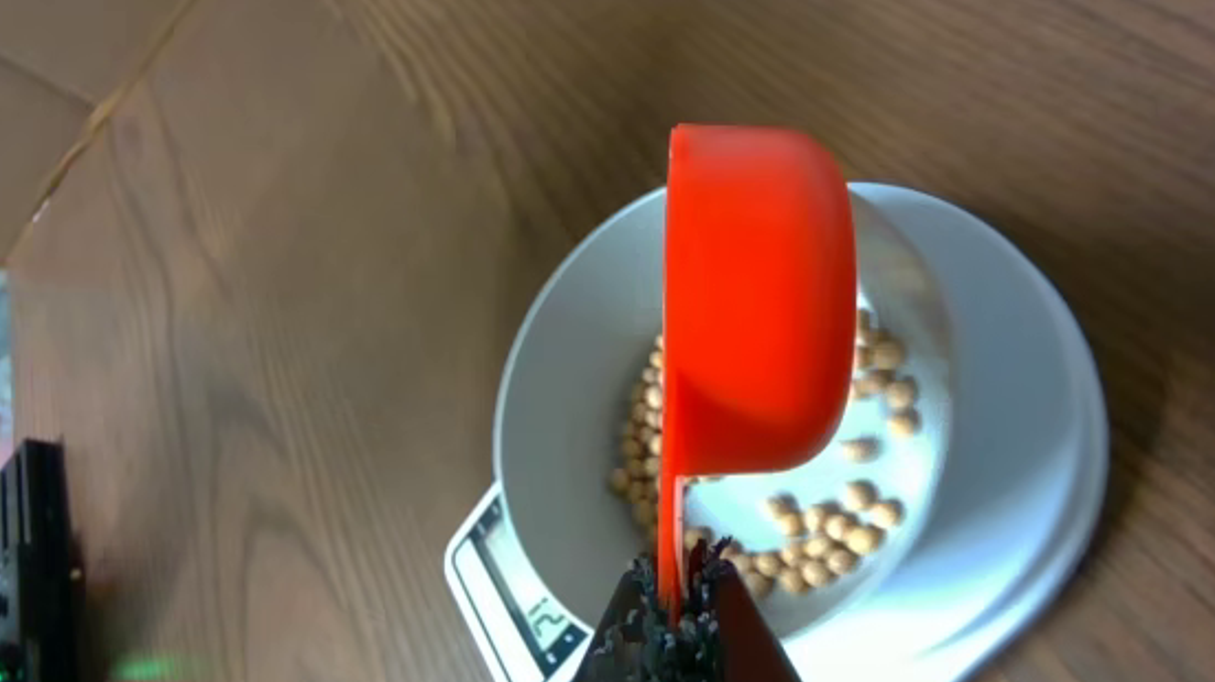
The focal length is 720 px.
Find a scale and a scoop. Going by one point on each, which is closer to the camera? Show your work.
Scale: pixel (918, 634), depth ≈ 17.2 cm
Scoop: pixel (762, 258), depth ≈ 10.1 cm
Depths: 10.1 < 17.2
Closer to the camera: scoop
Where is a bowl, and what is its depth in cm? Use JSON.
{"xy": [590, 326], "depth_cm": 21.3}
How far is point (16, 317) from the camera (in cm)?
68.1
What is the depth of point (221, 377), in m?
0.450
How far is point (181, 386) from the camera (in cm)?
47.2
